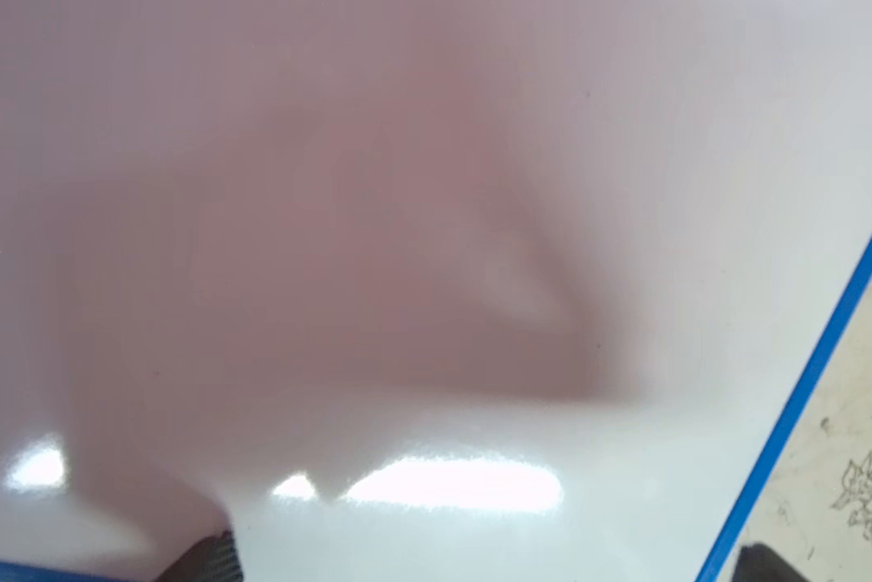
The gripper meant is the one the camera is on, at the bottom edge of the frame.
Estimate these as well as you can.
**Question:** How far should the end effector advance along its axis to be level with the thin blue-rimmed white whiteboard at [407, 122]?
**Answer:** About 31 millimeters

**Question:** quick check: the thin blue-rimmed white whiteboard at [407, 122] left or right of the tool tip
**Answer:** Left

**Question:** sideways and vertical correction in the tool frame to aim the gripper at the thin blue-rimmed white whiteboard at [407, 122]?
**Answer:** Left 14 millimeters and up 66 millimeters

